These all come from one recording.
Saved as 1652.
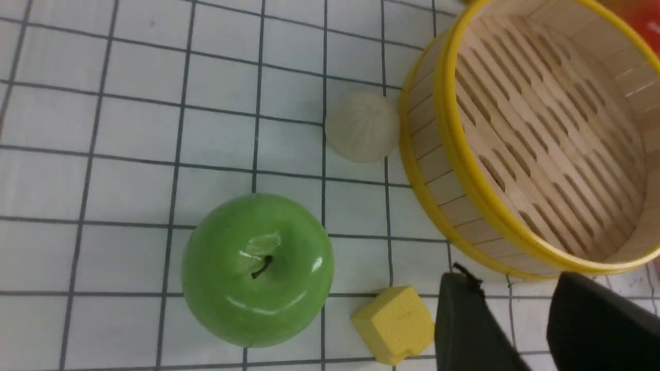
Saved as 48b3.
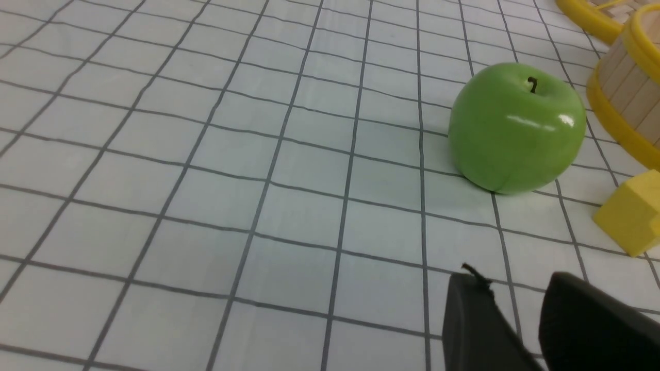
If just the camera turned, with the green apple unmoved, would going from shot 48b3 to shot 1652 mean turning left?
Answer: No.
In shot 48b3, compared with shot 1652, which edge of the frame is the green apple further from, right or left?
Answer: Left.
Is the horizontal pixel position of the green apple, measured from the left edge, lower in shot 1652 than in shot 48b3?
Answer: Yes.
